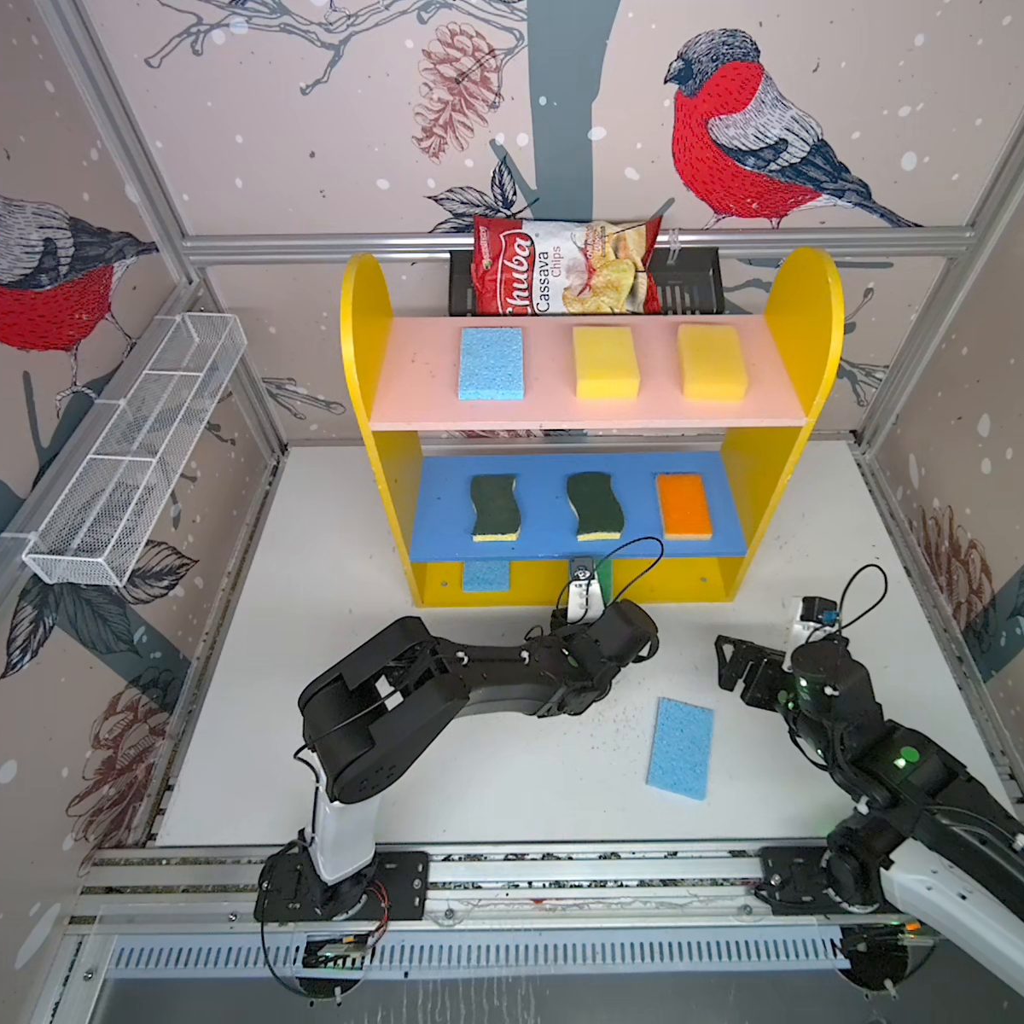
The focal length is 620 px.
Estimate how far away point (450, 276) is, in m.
0.907
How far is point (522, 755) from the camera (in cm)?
85.2
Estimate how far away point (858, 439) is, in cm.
126.1
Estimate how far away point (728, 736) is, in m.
0.856
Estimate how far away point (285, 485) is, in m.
1.189
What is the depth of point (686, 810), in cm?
80.8
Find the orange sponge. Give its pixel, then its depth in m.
(684, 501), 0.933 m
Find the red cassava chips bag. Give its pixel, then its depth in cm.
(521, 267), 89.0 cm
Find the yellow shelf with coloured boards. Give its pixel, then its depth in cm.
(500, 451), 125.4 cm
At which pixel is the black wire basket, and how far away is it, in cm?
(683, 275), 94.4 cm
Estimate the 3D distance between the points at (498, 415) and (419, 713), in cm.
34.5
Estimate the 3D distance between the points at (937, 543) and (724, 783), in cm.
58.3
